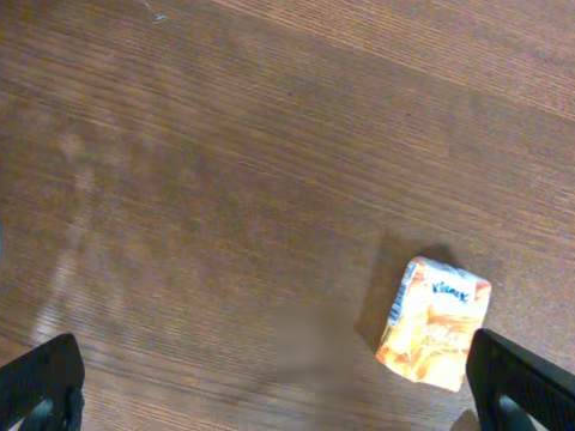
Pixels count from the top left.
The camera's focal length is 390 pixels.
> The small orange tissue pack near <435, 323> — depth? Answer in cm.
25.2 cm
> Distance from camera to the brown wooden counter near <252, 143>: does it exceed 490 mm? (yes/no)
no
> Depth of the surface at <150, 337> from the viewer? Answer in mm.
266 mm
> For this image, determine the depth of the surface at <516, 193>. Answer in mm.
285 mm
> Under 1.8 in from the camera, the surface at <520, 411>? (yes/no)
no
